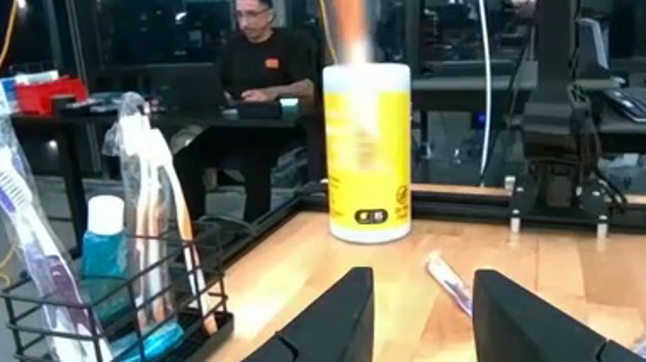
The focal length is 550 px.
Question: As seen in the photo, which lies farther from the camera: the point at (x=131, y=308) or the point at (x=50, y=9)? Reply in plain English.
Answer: the point at (x=50, y=9)

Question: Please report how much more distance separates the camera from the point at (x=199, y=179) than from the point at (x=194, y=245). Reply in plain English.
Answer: 2176 mm behind.

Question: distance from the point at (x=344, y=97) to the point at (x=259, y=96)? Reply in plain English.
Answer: It's about 1900 mm.

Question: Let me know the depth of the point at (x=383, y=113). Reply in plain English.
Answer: Estimated at 640 mm.

